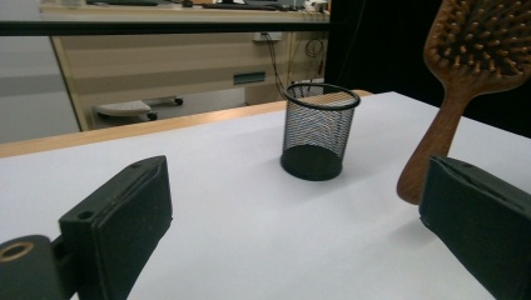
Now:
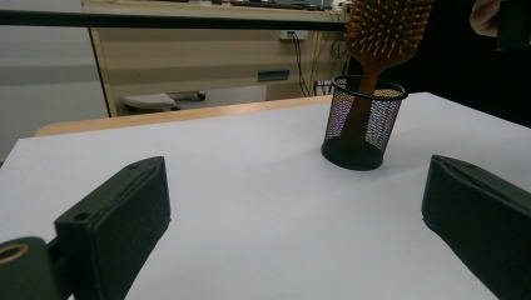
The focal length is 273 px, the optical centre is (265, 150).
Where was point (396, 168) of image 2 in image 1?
[355, 176]
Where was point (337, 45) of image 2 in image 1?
[312, 45]
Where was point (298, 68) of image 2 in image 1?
[274, 69]
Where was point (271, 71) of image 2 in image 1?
[247, 74]
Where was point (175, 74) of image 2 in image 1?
[148, 80]
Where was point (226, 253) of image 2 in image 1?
[167, 284]
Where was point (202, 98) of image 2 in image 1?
[179, 102]
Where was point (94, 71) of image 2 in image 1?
[59, 81]
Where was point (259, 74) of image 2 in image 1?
[235, 77]
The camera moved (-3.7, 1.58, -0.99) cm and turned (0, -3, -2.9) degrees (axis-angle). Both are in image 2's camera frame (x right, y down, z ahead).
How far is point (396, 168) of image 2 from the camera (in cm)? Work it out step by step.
Same point in image 1: (355, 176)
Lens distortion: small
With the camera's turn undone = (355, 176) rotated by (0, 3, 2.9) degrees = (370, 181)
Disparity in x = 370 - 396 = -26 px
Pixels from centre = 370 - 265 = 105 px
Depth = (focal length * move right - pixels from centre * move ahead) / disparity = (273 * (-3.7) - 105 * (-0.99)) / (-26) = (-1010.1 - (-103.95)) / (-26) = -906.15 / (-26) = 34.9 cm
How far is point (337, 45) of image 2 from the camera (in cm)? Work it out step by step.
Same point in image 1: (312, 45)
Lens distortion: small
With the camera's turn undone = (312, 45) rotated by (0, 3, 2.9) degrees = (332, 47)
Disparity in x = 332 - 337 = -5 px, too small to triangulate
Depth: about 171.1 cm
